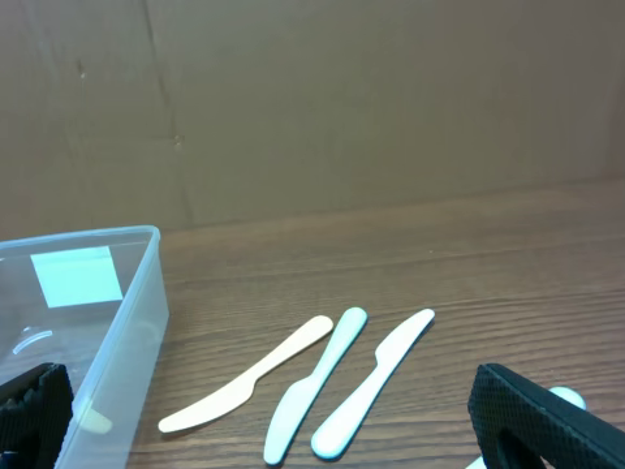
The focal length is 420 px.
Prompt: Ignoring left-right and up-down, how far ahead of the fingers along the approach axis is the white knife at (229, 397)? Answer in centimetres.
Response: ~17.5 centimetres

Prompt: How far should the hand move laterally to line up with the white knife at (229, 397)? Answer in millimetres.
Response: 28 millimetres left

